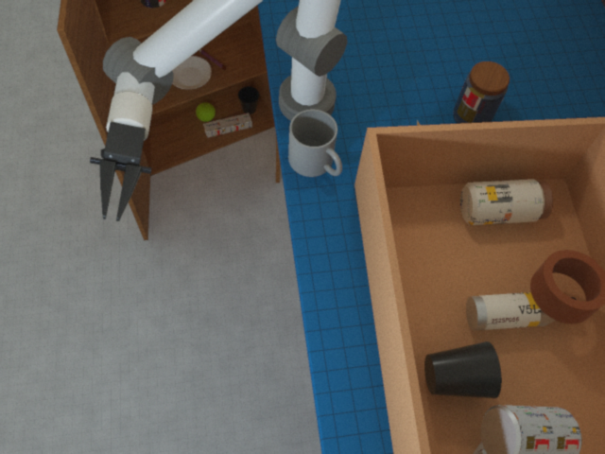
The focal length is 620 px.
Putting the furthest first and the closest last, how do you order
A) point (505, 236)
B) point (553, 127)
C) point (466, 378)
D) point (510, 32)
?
point (510, 32)
point (505, 236)
point (553, 127)
point (466, 378)

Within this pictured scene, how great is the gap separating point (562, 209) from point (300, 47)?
0.545 metres

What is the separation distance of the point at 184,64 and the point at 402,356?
1.483 metres

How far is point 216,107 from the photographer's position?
2.356 m

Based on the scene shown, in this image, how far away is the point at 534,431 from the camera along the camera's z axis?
77.9 centimetres

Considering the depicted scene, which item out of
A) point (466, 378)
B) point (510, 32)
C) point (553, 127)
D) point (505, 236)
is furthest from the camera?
point (510, 32)

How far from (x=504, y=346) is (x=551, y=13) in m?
0.769

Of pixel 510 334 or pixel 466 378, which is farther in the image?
pixel 510 334

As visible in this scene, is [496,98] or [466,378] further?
[496,98]

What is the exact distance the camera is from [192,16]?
38.36 inches

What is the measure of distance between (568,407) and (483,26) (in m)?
0.789

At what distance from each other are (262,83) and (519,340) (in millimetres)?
1571

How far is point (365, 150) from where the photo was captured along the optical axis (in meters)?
0.999

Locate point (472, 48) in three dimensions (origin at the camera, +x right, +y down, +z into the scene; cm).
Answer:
(35.0, -36.8, 128.5)

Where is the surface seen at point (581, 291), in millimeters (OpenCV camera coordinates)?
(467, 108, 1040)

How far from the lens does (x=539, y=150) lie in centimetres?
105.1

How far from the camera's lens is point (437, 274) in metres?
1.043

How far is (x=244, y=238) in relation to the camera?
2.117 m

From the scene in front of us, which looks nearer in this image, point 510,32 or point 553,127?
point 553,127

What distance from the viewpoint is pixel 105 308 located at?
6.502 ft

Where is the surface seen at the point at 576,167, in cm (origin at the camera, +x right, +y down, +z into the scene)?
(48.4, -10.4, 110.1)

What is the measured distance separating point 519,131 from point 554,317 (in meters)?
0.296

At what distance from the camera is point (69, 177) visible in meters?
2.198
